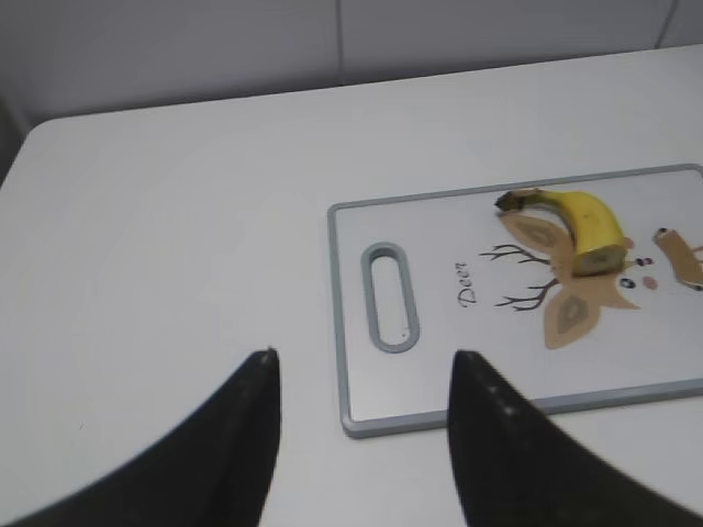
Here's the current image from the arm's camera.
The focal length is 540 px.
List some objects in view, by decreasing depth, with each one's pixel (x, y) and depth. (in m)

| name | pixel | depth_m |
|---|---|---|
| yellow banana | [600, 247] | 0.429 |
| white cutting board | [654, 350] | 0.403 |

